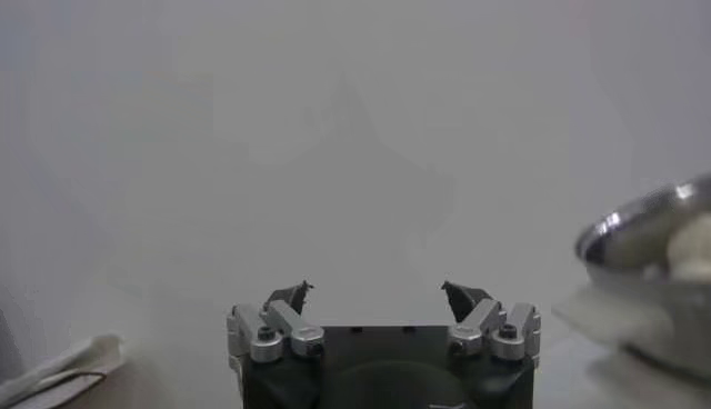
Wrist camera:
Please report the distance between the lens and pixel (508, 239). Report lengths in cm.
It's about 62.2 centimetres away.
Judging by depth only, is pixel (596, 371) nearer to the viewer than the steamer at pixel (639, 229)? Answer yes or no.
Yes
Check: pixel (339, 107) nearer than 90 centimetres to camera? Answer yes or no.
Yes
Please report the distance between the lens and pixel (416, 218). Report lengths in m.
Pixel (416, 218) sits about 0.624 metres away.
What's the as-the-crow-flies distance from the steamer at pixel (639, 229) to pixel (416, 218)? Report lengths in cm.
Around 31.5 centimetres.
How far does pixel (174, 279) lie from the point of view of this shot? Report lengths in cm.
Somewhere near 64.1 centimetres.
